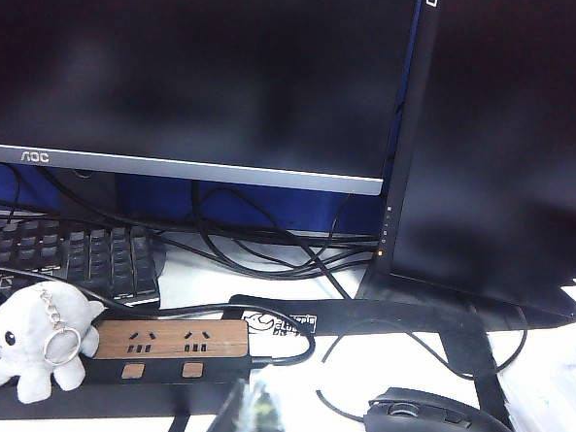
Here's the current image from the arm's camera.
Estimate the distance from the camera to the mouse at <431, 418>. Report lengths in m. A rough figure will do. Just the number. 0.31
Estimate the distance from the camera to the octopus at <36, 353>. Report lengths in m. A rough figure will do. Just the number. 0.29
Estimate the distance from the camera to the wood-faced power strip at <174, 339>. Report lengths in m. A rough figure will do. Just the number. 0.35
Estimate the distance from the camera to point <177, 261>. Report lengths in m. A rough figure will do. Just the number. 0.51
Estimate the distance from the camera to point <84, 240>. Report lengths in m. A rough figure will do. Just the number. 0.44
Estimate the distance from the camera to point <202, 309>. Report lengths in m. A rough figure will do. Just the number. 0.43
